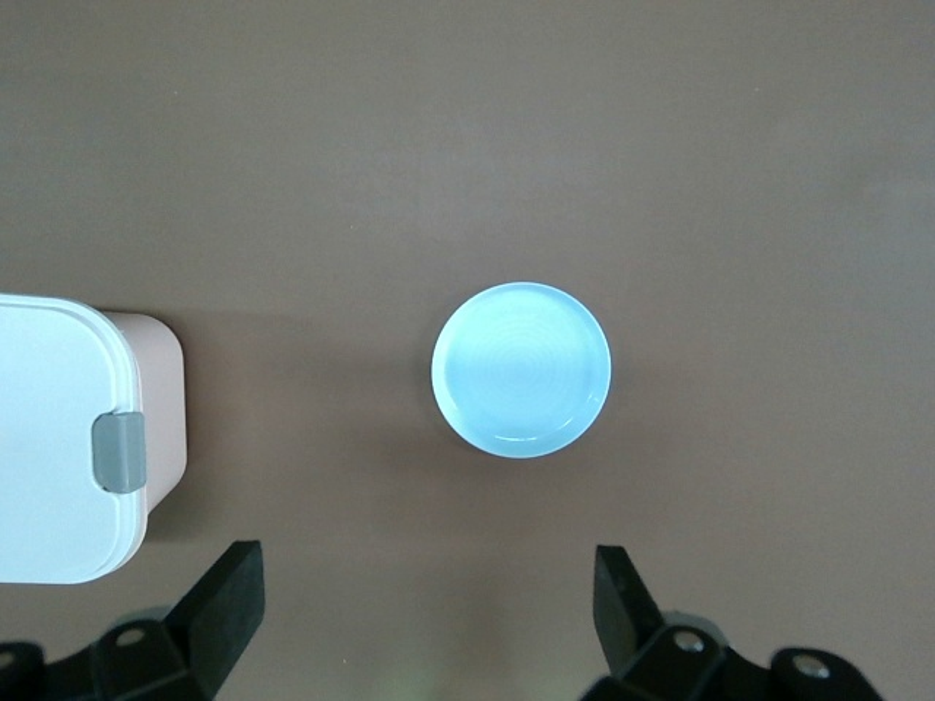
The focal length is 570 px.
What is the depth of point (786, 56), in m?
0.558
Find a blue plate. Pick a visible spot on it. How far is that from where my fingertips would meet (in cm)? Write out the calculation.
Where the fingertips would meet: at (433, 558), depth ≈ 16.4 cm
Blue plate: at (520, 361), depth ≈ 59.4 cm
Forward = object depth − fingertip depth = 59.4 − 16.4 = 43.0 cm
Right of the fingertips ≈ 6.3 cm
Down from the fingertips ≈ -5.1 cm
Total distance = √(forward² + right² + down²) = √(43.0² + 6.3² + (-5.1)²) = 43.8 cm
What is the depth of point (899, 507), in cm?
63.3
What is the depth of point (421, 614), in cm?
64.1
